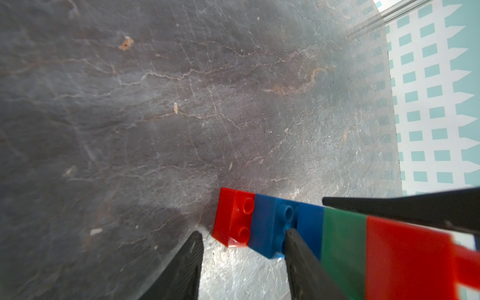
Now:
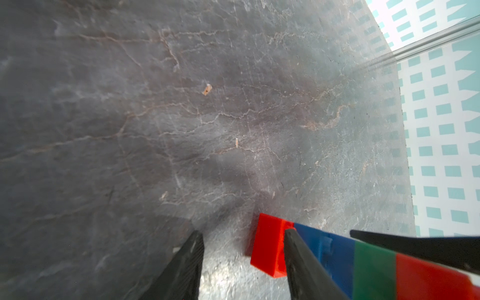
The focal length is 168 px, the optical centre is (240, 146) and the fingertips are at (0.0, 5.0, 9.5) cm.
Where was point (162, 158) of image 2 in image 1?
[62, 126]
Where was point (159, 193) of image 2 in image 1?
[62, 168]
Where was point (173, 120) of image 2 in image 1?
[76, 80]
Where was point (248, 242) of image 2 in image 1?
[198, 218]
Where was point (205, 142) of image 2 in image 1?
[128, 107]
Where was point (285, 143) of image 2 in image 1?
[244, 109]
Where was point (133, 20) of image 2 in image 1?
out of view
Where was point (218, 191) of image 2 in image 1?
[152, 164]
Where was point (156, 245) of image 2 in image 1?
[63, 228]
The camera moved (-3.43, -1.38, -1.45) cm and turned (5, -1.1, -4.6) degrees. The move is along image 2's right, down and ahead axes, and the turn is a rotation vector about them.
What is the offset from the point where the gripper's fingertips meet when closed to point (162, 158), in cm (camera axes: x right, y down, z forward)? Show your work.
In image 1: (62, 126)
Lens distortion: small
Corrected for the turn = (62, 126) rotated by (-5, 1.1, 4.6) degrees = (72, 127)
Shift in x = 72 - 162 = -90 px
Pixels from centre = 72 - 240 = -168 px
Depth = (focal length · move right - pixels from centre · move ahead) / shift = (168 · (-3.43) - (-168) · (-1.45)) / (-90) = (-576.24 - 243.6) / (-90) = -819.84 / (-90) = 9.1 cm
Right of the camera = (x - centre x) · depth / focal length = (162 - 240) · 9.1 / 168 = -4.2 cm
Down from the camera = (y - centre y) · depth / focal length = (158 - 146) · 9.1 / 168 = 0.6 cm
From the fingertips = (right, down, depth) - fingertips = (-4.2, 0.6, 9.1) - (0.0, 5.0, 9.5) = (-4.2, -4.4, -0.4) cm
If I closed now, would that point be between the fingertips? no
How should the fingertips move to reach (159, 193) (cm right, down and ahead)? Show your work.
In image 1: (62, 168)
Lens distortion: small
Corrected for the turn = (62, 168) rotated by (-5, 1.1, 4.6) degrees = (65, 168)
Shift in x = 65 - 159 = -94 px
Pixels from centre = 65 - 240 = -175 px
Depth = (focal length · move right - pixels from centre · move ahead) / shift = (168 · (-3.43) - (-175) · (-1.45)) / (-94) = (-576.24 - 253.75) / (-94) = -829.99 / (-94) = 8.8 cm
Right of the camera ≈ -4.3 cm
Down from the camera ≈ 2.3 cm
From the fingertips = (right, down, depth) - fingertips = (-4.3, 2.3, 8.8) - (0.0, 5.0, 9.5) = (-4.3, -2.7, -0.7) cm
If I closed now, would that point be between the fingertips? no
